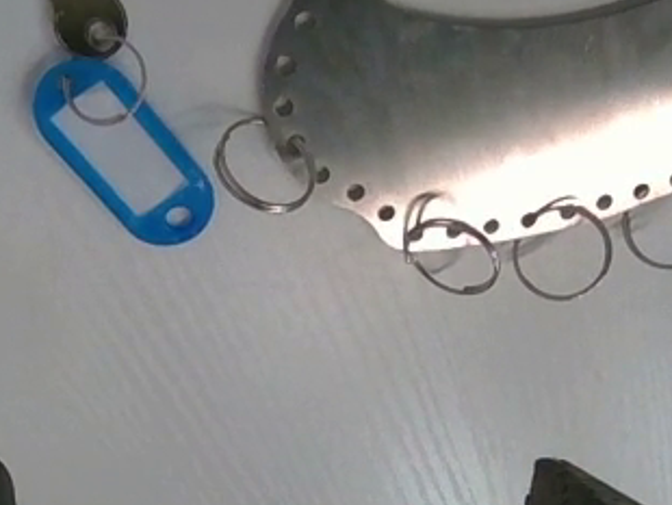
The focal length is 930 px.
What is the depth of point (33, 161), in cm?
20.3
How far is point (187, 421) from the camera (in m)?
0.25
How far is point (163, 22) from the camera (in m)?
0.19
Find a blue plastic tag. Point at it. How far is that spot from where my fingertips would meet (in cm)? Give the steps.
Where the fingertips would meet: pixel (269, 479), depth ≈ 14.9 cm
Blue plastic tag: pixel (176, 217), depth ≈ 21.5 cm
Ahead = object depth - fingertip depth = 21.5 - 14.9 = 6.6 cm
Right of the fingertips ≈ -2.2 cm
Down from the fingertips ≈ -5.2 cm
Straight-line distance = sqrt(ahead^2 + right^2 + down^2) = sqrt(6.6^2 + (-2.2)^2 + (-5.2)^2) = 8.7 cm
